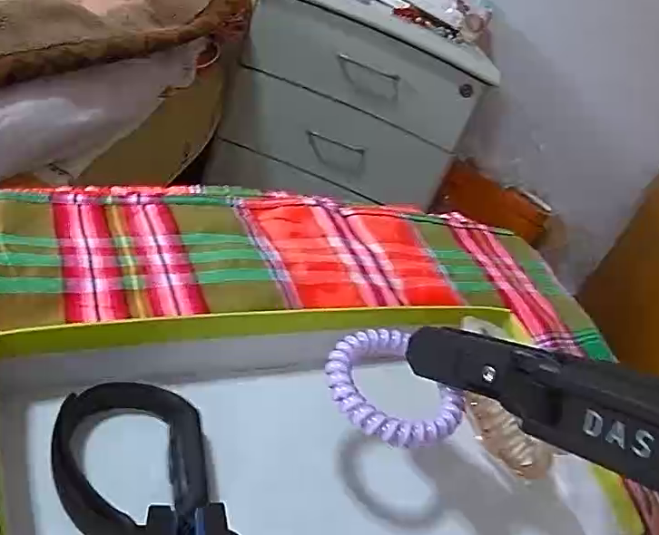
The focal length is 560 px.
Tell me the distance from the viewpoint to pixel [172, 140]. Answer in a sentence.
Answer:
Pixel [172, 140] lies at roughly 79.4 cm from the camera.
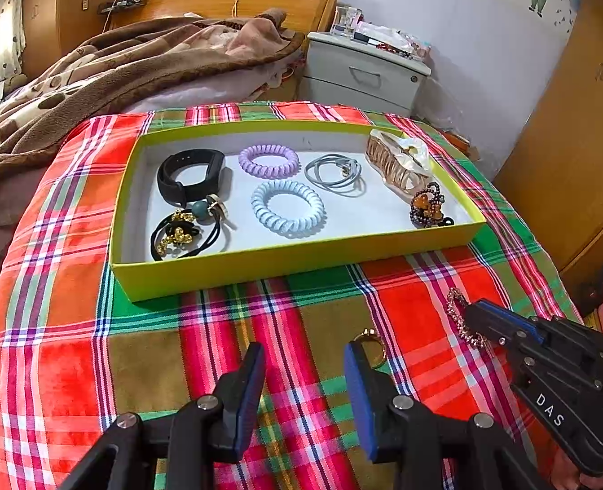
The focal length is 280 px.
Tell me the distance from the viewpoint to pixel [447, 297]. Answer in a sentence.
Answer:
Pixel [447, 297] lies at roughly 18.2 cm from the camera.
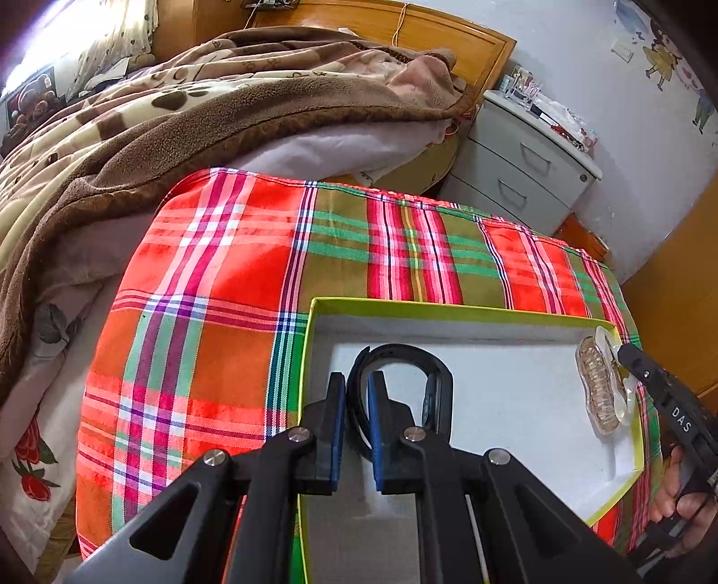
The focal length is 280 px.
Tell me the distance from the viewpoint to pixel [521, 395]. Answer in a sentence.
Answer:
Pixel [521, 395] lies at roughly 15.5 cm from the camera.
